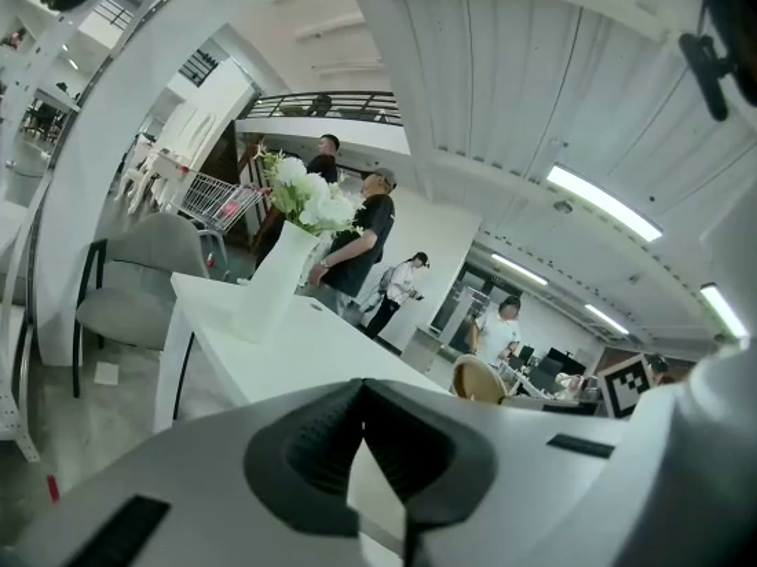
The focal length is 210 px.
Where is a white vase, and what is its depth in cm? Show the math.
Position in the image: (267, 296)
Endpoints: (254, 275), (293, 292)
Size in the image = √((293 − 254)² + (292 − 275)²) = 43 px
Physical size ≈ 8.0 cm
Distance from the camera = focal length × physical size ÷ size in the image = 210 × 8.0 ÷ 43 = 39.1 cm
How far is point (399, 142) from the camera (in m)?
2.582
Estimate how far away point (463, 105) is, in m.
1.537
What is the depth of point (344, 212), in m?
0.355
